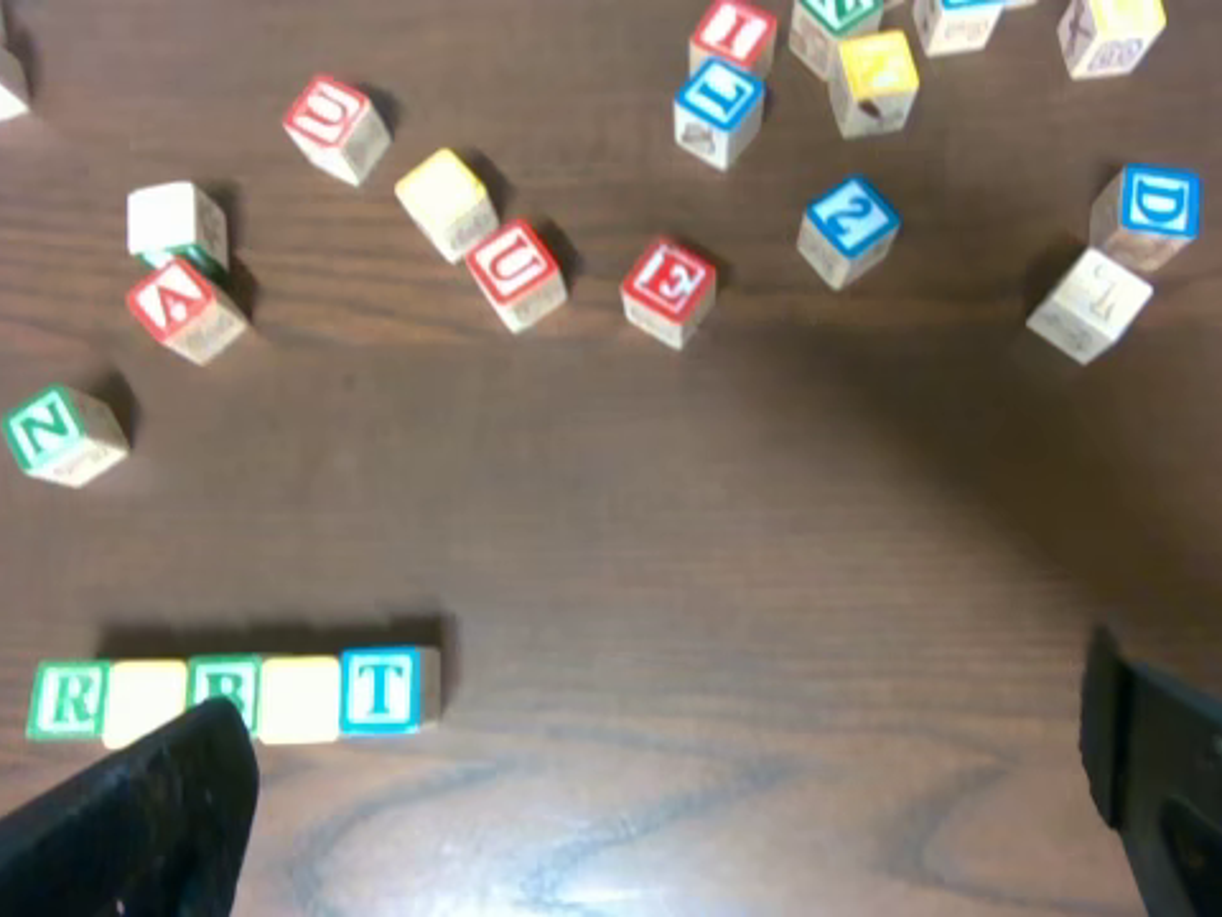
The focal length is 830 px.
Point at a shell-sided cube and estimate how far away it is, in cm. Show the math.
Position in the image: (1093, 306)
Edge pixels: (1060, 283), (1121, 332)
Size in pixels = √((1121 − 1060)² + (332 − 283)²) = 78 px
Real size ≈ 3.1 cm
Depth = focal length × real size ÷ size in pixels = 830 × 3.1 ÷ 78 = 33.0 cm
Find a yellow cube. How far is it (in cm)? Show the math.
Position in the image: (299, 686)
Edge pixels: (299, 658), (299, 742)
Size in pixels = 742 − 658 = 84 px
Real size ≈ 3.1 cm
Depth = focal length × real size ÷ size in pixels = 830 × 3.1 ÷ 84 = 30.6 cm
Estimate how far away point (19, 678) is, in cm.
34.5
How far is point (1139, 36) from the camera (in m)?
0.366
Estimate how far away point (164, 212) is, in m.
0.360
